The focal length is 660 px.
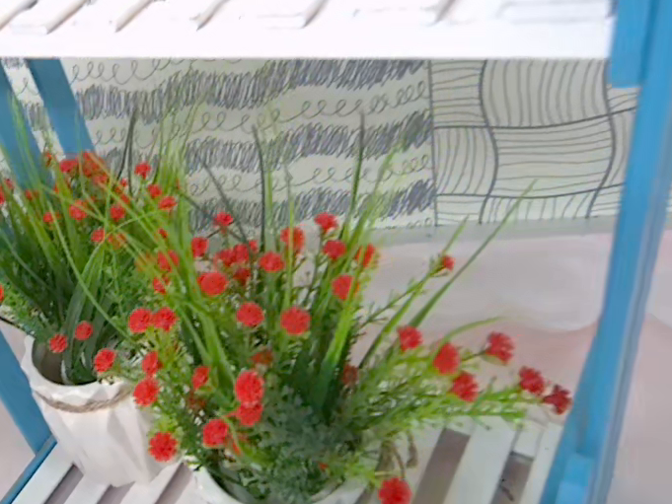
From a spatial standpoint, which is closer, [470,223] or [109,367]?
[109,367]

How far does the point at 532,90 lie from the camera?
494 millimetres

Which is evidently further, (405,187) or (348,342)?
(405,187)

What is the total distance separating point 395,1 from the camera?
6.60 inches

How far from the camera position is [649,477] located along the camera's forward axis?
38.8 centimetres

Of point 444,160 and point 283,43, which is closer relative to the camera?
point 283,43

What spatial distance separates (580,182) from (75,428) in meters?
0.382

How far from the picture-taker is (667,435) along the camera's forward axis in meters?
0.405

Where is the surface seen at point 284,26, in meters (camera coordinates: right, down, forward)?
(-0.015, -0.054, 0.177)

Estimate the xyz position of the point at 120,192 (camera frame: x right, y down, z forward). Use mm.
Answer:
(-106, -28, 317)

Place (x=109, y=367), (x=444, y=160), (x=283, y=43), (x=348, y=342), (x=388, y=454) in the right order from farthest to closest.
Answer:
1. (x=444, y=160)
2. (x=109, y=367)
3. (x=388, y=454)
4. (x=348, y=342)
5. (x=283, y=43)

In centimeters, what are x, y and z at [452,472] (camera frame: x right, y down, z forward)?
(5.4, 10.6, 37.4)

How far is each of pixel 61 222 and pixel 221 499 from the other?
5.82 inches

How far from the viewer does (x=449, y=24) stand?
163mm

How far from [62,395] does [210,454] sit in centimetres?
10.7

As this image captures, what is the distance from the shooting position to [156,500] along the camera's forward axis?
36.8cm

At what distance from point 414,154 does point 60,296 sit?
0.962ft

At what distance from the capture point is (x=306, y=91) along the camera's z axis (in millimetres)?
500

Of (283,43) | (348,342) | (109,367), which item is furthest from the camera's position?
(109,367)

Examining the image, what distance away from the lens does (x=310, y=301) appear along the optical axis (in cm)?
26.3

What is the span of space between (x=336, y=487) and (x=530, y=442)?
0.145 m

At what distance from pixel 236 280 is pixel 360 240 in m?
0.048

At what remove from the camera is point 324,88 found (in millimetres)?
497
